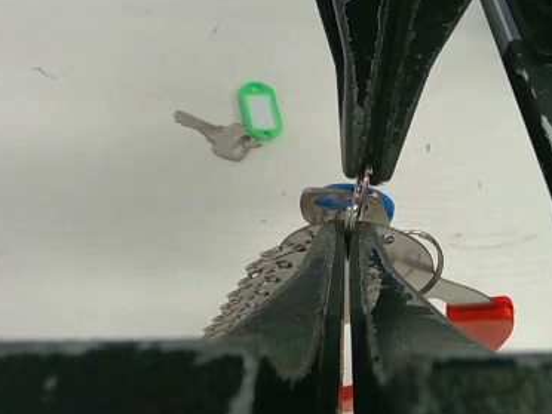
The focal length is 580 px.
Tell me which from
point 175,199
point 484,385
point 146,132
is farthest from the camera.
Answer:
point 146,132

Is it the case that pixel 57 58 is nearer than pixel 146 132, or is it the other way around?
pixel 146 132

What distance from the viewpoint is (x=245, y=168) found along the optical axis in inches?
13.18

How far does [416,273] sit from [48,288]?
19.8 centimetres

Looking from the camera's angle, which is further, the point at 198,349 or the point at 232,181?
the point at 232,181

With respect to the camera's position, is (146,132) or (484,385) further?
(146,132)

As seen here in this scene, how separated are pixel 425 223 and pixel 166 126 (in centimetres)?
16.0

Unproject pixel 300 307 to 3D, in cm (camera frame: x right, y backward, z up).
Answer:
(0.4, -9.1, -1.5)

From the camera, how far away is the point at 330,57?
39.0 centimetres

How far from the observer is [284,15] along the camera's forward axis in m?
0.414

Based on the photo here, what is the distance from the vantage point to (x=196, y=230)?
31.2cm

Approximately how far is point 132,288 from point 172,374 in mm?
267

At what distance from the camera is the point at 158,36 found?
1.292 feet

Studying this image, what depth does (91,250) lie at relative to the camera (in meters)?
0.303

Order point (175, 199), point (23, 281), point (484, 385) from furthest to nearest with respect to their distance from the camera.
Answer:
point (175, 199) > point (23, 281) > point (484, 385)

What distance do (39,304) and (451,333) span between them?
0.247m

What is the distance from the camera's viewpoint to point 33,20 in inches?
15.66

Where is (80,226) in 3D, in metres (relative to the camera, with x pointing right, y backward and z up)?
(-0.098, -0.311, -0.009)

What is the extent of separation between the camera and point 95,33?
39.3 centimetres

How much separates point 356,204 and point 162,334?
6.40 inches

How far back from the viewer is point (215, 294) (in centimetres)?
29.2

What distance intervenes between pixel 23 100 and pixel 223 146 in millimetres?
122

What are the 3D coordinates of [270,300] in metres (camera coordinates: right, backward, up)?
(-0.001, -0.097, -0.015)
